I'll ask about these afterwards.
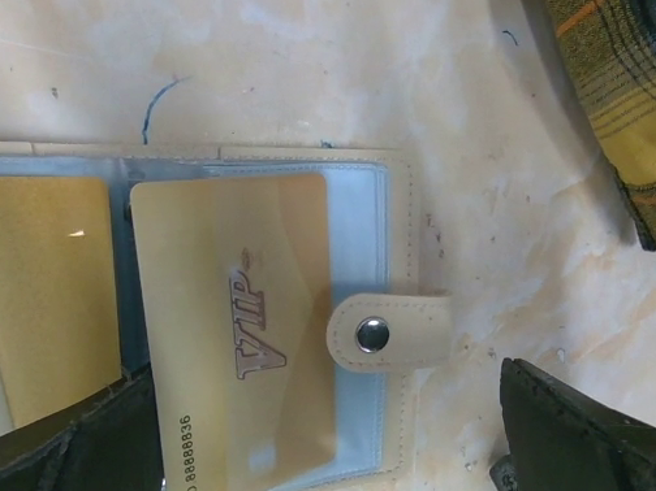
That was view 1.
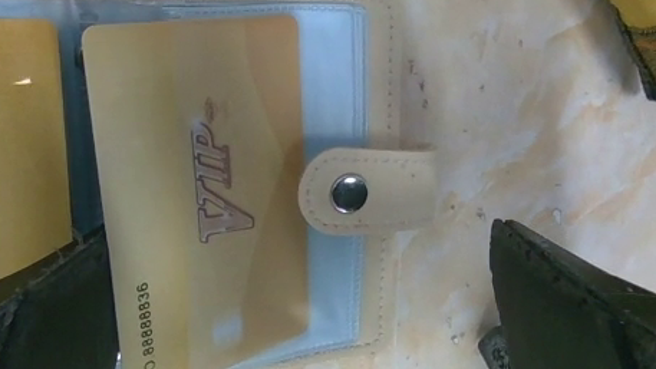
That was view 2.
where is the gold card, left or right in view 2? left
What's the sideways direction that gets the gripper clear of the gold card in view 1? right
